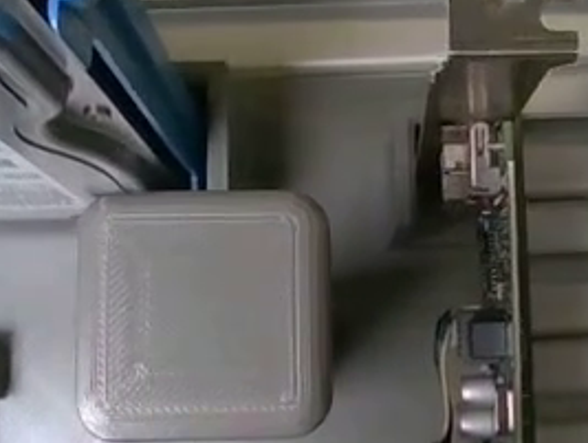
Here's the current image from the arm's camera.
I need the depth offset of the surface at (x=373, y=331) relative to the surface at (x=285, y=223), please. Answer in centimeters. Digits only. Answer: 13.8
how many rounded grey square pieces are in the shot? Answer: Just one
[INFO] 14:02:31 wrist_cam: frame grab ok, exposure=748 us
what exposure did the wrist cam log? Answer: The log shows an exposure of 748 us.
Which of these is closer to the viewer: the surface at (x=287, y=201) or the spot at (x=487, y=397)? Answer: surface at (x=287, y=201)
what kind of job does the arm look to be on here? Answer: Probably computer hardware assembly or disassembly
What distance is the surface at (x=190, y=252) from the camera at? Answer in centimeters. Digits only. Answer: 10.0
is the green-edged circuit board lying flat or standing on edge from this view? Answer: It's standing on edge, so we see it side-on.
